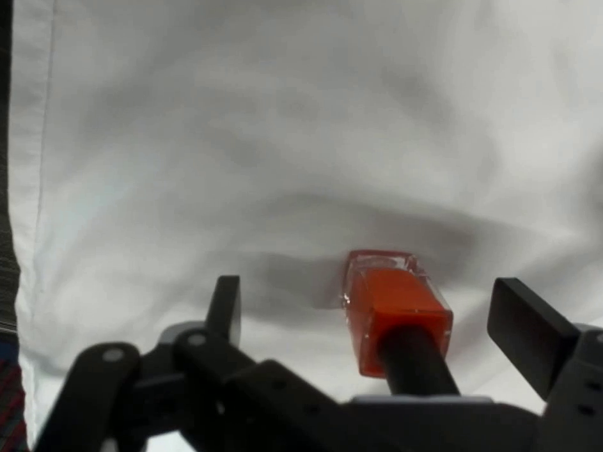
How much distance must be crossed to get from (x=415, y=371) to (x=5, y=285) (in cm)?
129.7

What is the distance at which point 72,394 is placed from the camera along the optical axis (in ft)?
0.301

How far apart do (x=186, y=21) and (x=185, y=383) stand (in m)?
0.108

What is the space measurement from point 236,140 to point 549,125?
0.107 metres

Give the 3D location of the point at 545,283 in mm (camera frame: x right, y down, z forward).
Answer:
(95, 22, 188)

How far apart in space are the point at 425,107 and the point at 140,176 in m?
0.101

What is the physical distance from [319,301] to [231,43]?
10.0 cm

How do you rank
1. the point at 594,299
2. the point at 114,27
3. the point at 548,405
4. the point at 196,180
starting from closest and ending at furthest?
the point at 548,405 < the point at 114,27 < the point at 196,180 < the point at 594,299

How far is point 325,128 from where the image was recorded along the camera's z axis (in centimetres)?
16.1

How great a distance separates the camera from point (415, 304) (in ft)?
0.489

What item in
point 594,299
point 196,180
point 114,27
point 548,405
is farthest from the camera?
point 594,299

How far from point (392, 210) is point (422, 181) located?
14mm

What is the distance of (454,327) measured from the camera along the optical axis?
0.635 feet

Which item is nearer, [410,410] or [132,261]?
[410,410]

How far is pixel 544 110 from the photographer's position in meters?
0.163

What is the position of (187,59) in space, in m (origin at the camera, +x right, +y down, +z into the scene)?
(-0.037, -0.054, 0.150)

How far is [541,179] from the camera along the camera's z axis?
0.566 ft

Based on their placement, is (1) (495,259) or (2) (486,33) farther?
(1) (495,259)

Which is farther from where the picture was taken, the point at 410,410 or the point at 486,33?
the point at 486,33

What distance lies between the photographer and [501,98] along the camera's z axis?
0.528 feet

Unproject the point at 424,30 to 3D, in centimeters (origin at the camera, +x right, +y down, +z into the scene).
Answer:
(3.9, -6.2, 15.1)

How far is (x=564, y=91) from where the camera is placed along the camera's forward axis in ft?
0.530

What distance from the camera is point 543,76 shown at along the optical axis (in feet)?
0.522
